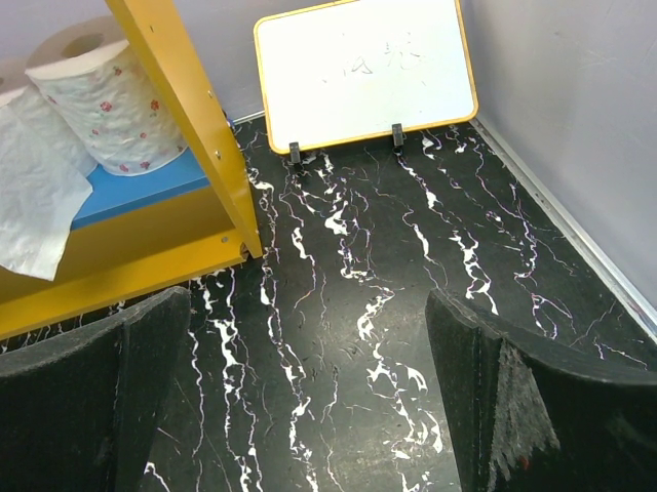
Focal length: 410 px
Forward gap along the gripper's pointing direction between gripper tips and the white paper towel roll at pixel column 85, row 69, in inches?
10 in from the fingertips.
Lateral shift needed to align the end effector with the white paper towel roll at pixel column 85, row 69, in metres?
Looks like 0.19 m left.
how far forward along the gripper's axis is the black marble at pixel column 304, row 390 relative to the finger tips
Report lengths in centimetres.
Roughly 6 cm.
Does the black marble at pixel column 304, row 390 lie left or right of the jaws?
Left, I think.
